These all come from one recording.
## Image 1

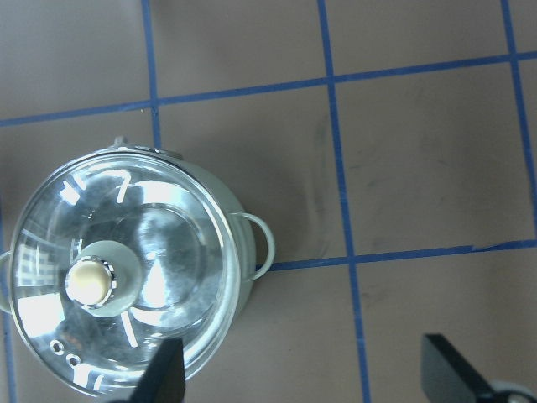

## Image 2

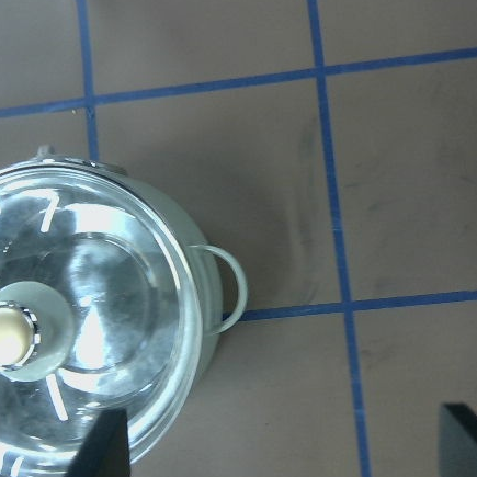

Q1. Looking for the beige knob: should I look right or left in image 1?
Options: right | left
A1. left

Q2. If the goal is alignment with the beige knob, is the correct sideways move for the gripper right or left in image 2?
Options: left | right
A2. left

